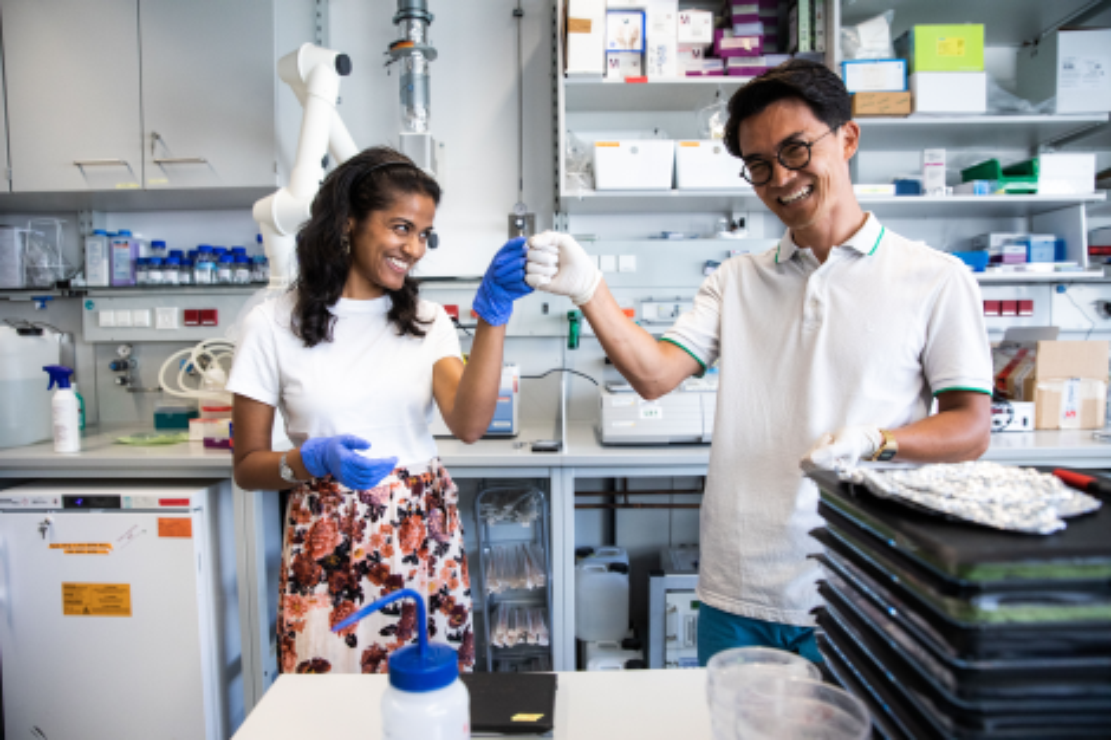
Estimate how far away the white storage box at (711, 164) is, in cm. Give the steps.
Edge pixels: (675, 164), (741, 164)
Physical size ≈ 23.4 cm
Apparent size = 741 - 675 = 66 px
Focal length ≈ 640 px
Depth = focal length × physical size / apparent size = 640 × 23.4 / 66 = 226.9 cm
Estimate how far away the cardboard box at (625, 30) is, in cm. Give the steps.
Edge pixels: (625, 9), (625, 51)
Physical size ≈ 14.4 cm
Apparent size = 51 - 9 = 42 px
Depth = focal length × physical size / apparent size = 640 × 14.4 / 42 = 219.4 cm
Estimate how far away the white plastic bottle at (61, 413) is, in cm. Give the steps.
Edge pixels: (57, 365), (69, 452)
Physical size ≈ 28.0 cm
Apparent size = √((69 - 57)² + (452 - 365)²) = 88 px
Depth = focal length × physical size / apparent size = 640 × 28.0 / 88 = 203.6 cm
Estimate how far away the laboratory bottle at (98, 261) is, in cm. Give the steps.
Edge pixels: (96, 229), (96, 286)
Physical size ≈ 22.6 cm
Apparent size = 286 - 229 = 57 px
Depth = focal length × physical size / apparent size = 640 × 22.6 / 57 = 253.8 cm
